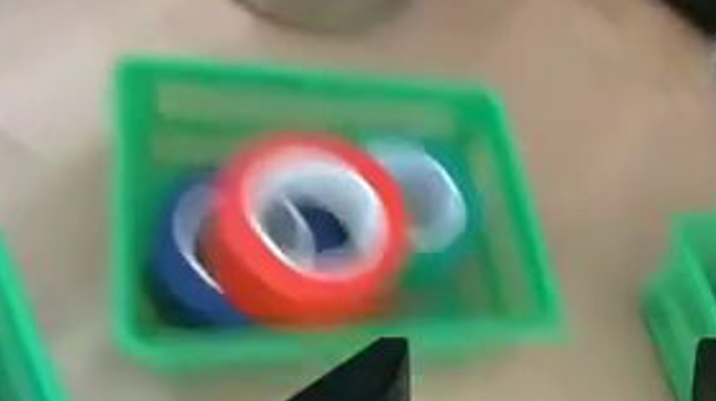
what depth is the spot at pixel <221, 215> at
(in cm) Answer in JSON.

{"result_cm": 26.4}

Out of the spot at pixel <239, 77> and the spot at pixel <632, 67>, which is closer in? Answer in JSON.

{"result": "spot at pixel <239, 77>"}

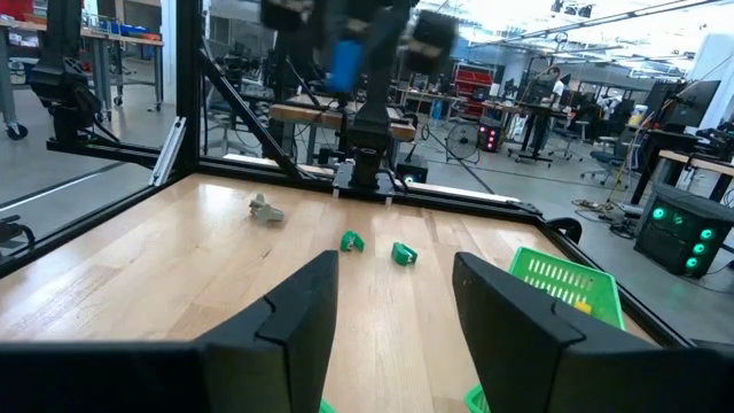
what depth is the spot at pixel <539, 149> at
(in cm) Answer in JSON.

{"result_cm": 514.9}

Out of the spot at pixel <540, 174> and the spot at pixel <334, 293>, which is closer in? Answer in JSON.

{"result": "spot at pixel <334, 293>"}

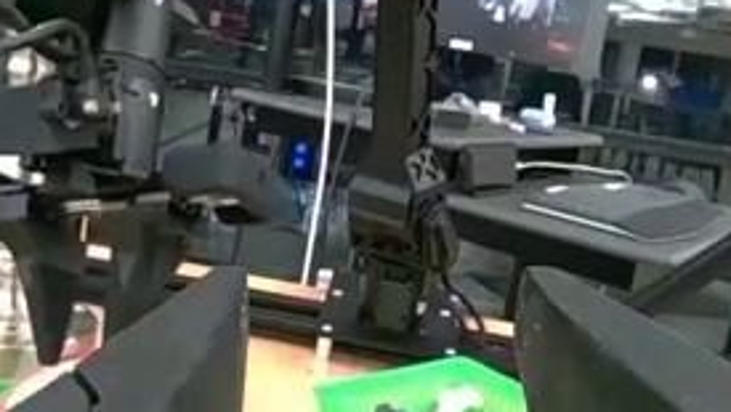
what depth is the spot at pixel <636, 65> at
(in cm) Answer in JSON.

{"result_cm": 358.5}

Out of the spot at pixel <200, 198> and the spot at pixel <501, 107>, which is closer in? Answer in JSON.

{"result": "spot at pixel <200, 198>"}

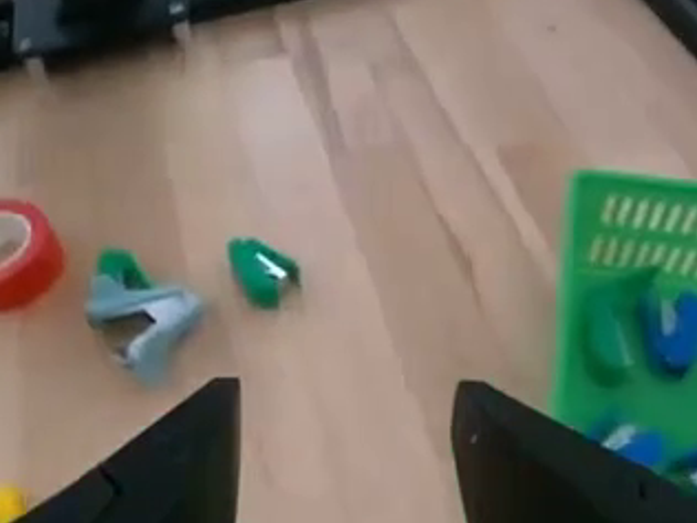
what depth is the spot at pixel <444, 477> at
(in cm) Answer in JSON.

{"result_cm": 31.1}

